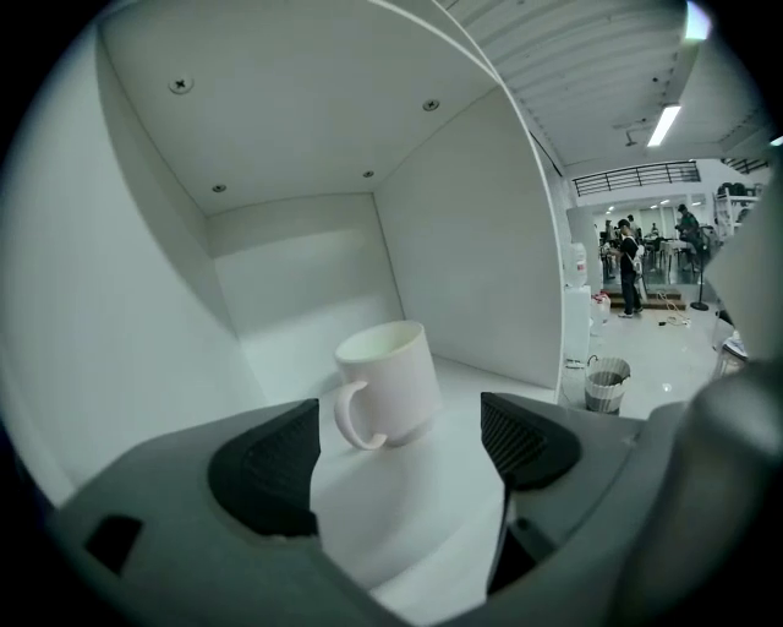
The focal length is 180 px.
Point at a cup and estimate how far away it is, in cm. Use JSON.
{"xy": [388, 383], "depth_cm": 12.6}
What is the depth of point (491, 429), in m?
0.069
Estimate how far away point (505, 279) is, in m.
0.159
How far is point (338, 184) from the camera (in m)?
0.227
